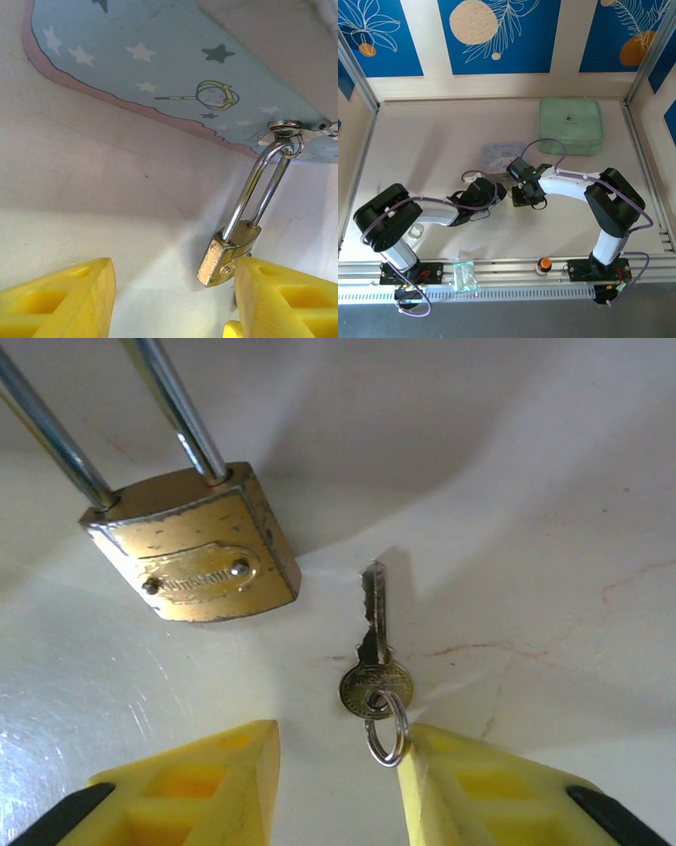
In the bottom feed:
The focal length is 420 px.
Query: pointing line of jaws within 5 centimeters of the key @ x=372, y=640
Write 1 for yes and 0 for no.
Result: 1
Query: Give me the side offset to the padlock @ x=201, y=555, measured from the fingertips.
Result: left: 2.3 centimeters
